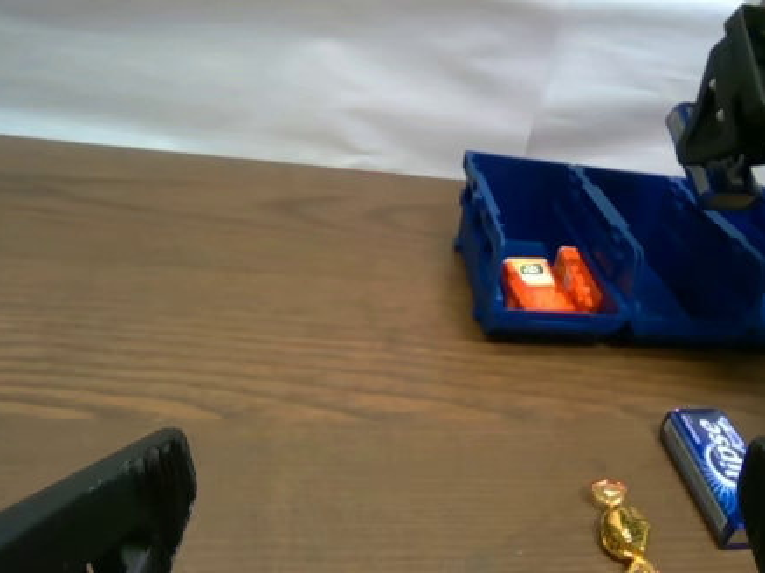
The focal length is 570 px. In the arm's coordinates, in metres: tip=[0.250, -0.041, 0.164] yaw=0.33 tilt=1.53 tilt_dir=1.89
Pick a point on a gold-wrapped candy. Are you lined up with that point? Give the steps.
Gold-wrapped candy: pixel (624, 526)
Spot straight below the gripper: below the picture
Offset right in the picture ≈ 0.107 m
Offset up in the picture ≈ 0.117 m
Picture right, in the arm's axes = (cos(yaw), sin(yaw)) = (cos(0.33), sin(0.33)) = (0.946, 0.324)
Picture up, in the arm's axes = (-sin(yaw), cos(yaw)) = (-0.324, 0.946)
Move = offset right × picture right + offset up × picture up = 0.107 × (0.946, 0.324) + 0.117 × (-0.324, 0.946) = (0.063, 0.145) m
Goal = tip + move = (0.250, -0.041) + (0.063, 0.145) = (0.313, 0.104) m
Length of the move = √(0.063² + 0.145²) = 0.158 m
Lined up (within 0.02 m)? 0.158 ≥ 0.02, so no
